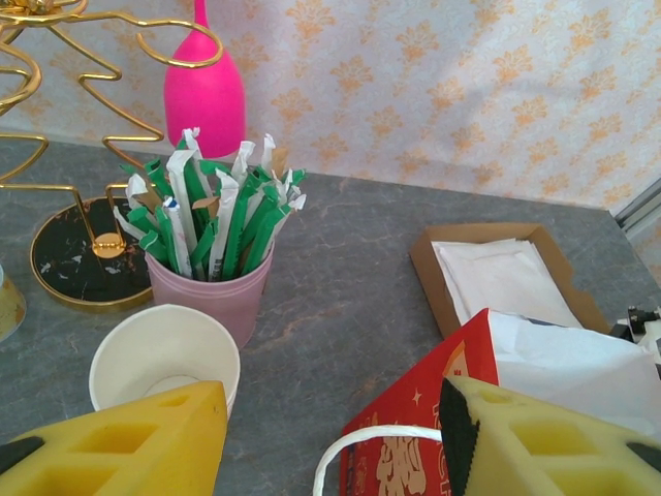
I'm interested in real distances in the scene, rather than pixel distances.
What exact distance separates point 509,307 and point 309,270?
28.0 cm

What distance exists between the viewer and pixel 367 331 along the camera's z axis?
50.6 centimetres

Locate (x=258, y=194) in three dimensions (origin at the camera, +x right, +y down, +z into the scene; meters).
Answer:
(-0.053, -0.043, 0.320)

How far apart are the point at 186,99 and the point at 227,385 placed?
0.846 feet

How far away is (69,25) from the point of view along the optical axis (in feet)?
1.58

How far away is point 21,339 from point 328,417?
1.060 feet

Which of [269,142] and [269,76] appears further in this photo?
[269,76]

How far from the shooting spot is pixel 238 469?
0.38 meters

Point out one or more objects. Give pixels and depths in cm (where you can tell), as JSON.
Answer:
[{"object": "open paper cup", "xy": [164, 362], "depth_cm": 32.1}, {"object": "pink cup", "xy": [212, 295], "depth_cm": 32.9}, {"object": "cardboard tray", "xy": [429, 258], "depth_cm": 54.9}, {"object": "white handle", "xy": [374, 431]}]

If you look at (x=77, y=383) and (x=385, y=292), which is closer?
(x=77, y=383)

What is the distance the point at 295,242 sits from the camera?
0.56 meters

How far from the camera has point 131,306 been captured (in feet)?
1.46

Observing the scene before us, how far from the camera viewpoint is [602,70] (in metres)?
0.57

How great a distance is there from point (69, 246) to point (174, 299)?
0.664ft

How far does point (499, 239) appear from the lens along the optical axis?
628 millimetres

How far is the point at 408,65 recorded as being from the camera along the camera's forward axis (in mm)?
548

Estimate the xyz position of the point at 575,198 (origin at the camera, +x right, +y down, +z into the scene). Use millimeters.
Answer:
(485, -97, 781)

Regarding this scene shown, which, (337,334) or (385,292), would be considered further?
(385,292)
